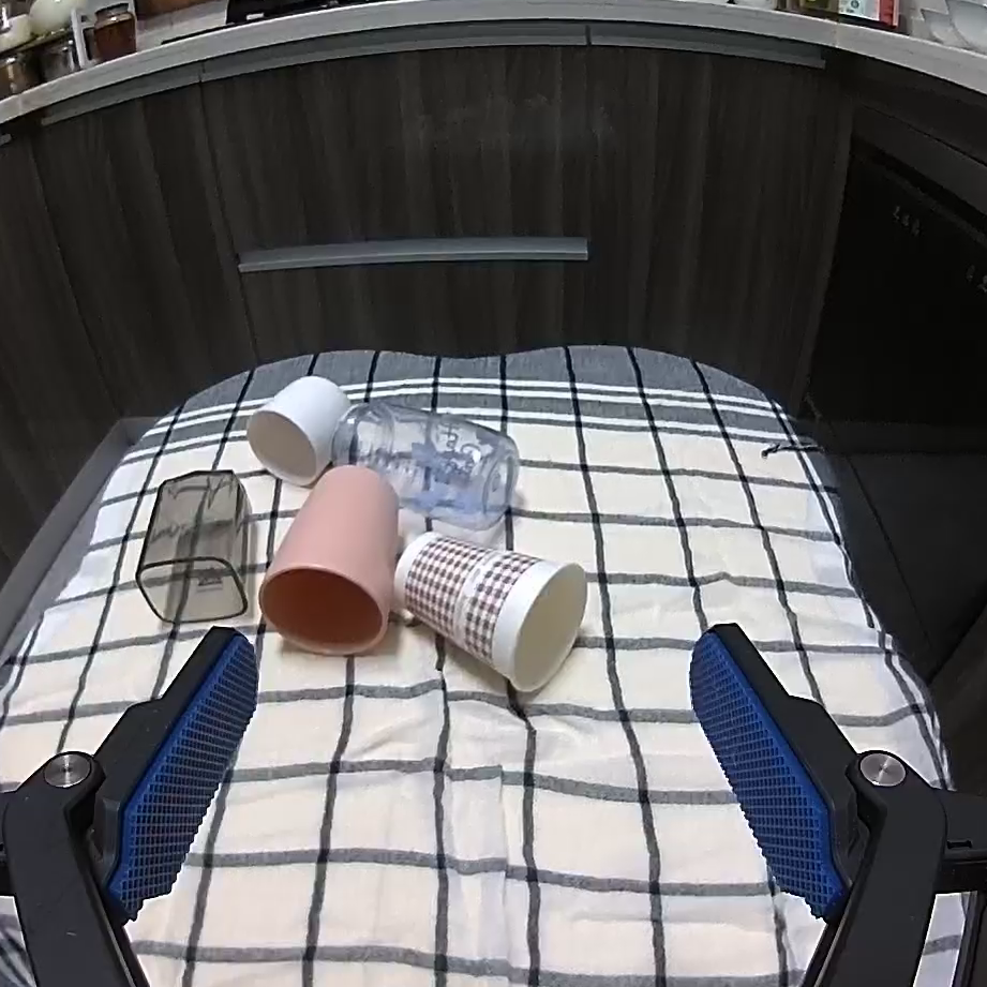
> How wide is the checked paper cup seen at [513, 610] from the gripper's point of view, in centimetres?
5.7 centimetres.
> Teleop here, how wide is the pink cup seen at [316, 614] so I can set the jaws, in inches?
2.7 inches.
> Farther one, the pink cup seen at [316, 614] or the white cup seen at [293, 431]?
The white cup.
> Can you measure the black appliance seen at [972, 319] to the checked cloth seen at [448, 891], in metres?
0.714 metres.
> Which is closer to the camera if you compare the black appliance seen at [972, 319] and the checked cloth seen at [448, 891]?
The checked cloth.
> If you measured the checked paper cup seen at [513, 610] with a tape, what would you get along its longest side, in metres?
0.106 metres.
